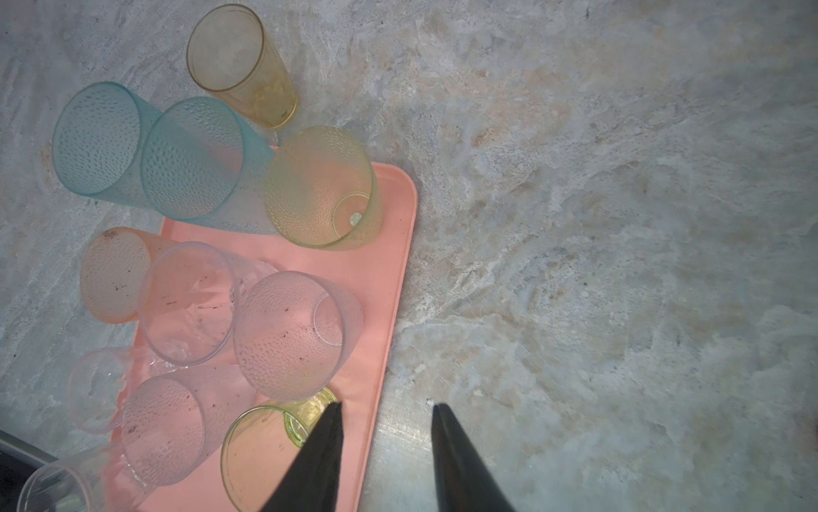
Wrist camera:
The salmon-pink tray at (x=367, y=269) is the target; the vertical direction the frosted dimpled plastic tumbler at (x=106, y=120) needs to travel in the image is down.
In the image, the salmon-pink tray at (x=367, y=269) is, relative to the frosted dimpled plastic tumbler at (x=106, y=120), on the right.
